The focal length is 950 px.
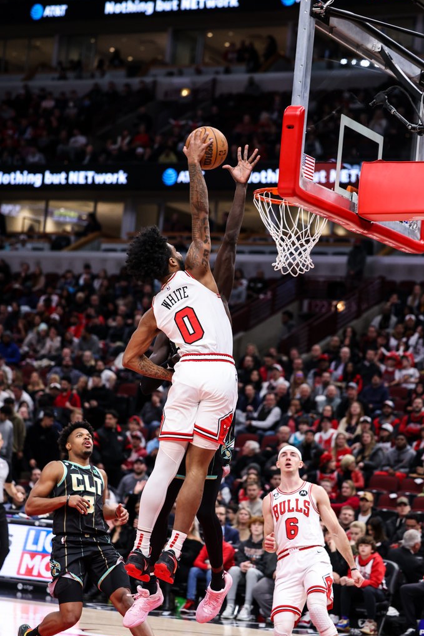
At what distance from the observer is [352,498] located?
42.9 ft

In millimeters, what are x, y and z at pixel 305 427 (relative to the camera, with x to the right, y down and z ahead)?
(1484, 1737, 15095)

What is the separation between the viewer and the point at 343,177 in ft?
25.3

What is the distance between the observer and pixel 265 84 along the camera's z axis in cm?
2911

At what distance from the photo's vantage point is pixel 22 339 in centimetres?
2351

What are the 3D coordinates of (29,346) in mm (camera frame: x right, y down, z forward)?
(-4357, 679, 22755)

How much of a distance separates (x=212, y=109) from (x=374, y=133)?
20.6 metres

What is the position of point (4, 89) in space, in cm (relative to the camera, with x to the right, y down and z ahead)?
(-738, -812, 3397)

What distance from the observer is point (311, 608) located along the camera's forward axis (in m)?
7.75

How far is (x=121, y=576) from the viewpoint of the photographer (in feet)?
23.8

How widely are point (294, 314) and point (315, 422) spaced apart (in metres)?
8.38

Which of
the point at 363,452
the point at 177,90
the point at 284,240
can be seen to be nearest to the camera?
the point at 284,240

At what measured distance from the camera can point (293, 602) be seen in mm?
7936

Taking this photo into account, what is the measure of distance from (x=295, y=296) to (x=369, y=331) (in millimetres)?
5496

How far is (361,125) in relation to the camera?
8345mm

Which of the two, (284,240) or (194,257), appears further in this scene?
(284,240)

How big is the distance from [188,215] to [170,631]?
21.4 meters

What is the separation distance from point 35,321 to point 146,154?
705 centimetres

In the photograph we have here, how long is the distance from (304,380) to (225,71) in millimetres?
15942

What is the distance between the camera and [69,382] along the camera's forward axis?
1928 centimetres

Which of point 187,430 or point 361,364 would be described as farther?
point 361,364

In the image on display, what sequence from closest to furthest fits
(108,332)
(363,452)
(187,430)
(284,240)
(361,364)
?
(187,430), (284,240), (363,452), (361,364), (108,332)

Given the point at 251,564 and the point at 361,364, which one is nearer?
the point at 251,564
